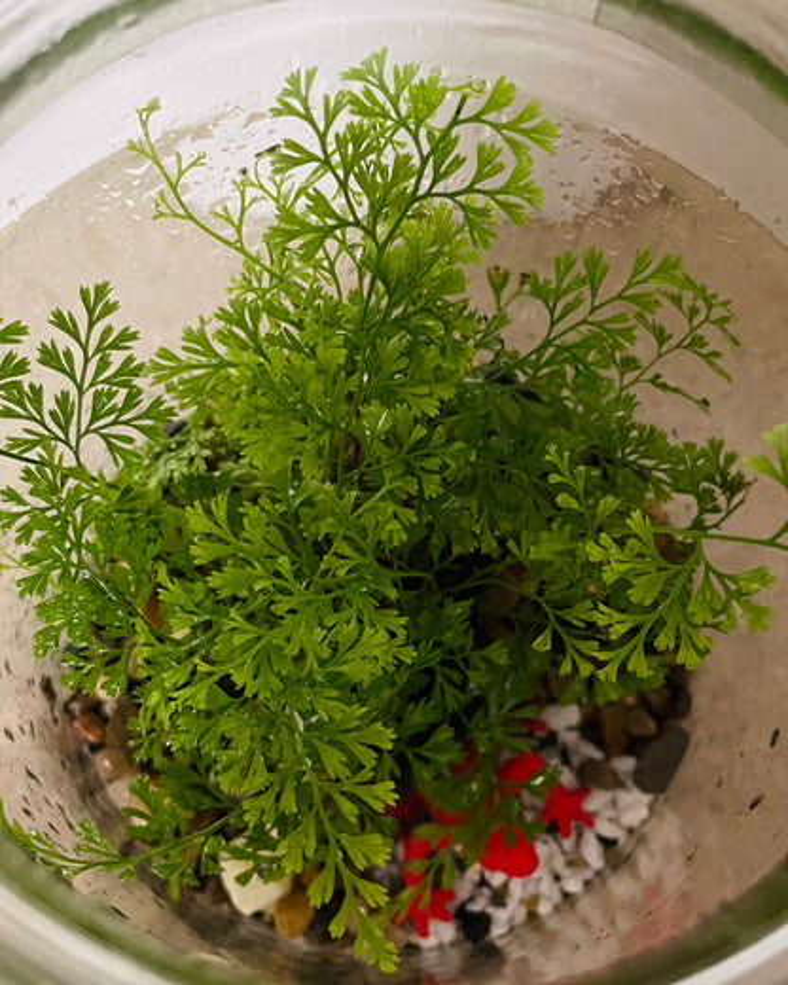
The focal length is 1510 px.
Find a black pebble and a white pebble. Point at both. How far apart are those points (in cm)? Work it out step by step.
Black pebble: at (662, 760), depth ~ 41.7 cm
White pebble: at (252, 889), depth ~ 39.5 cm
Gap across the image ~ 11.5 cm
Depth gap = 41.7 - 39.5 = 2.2 cm
Total distance = sqrt(gap across the image**2 + depth gap**2) = sqrt(11.5**2 + 2.2**2) = 11.7 cm
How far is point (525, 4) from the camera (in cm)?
37.2
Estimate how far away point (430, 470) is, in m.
0.334
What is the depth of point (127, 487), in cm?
34.1
